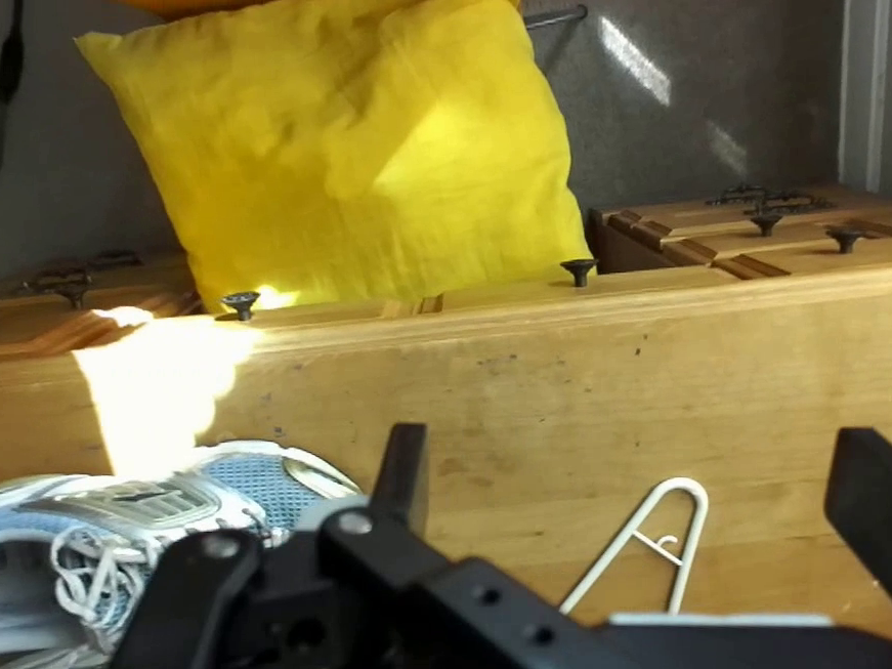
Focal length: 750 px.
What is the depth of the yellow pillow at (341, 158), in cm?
72.2
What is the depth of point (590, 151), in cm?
123.3
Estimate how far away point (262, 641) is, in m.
0.110
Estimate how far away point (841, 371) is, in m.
0.532
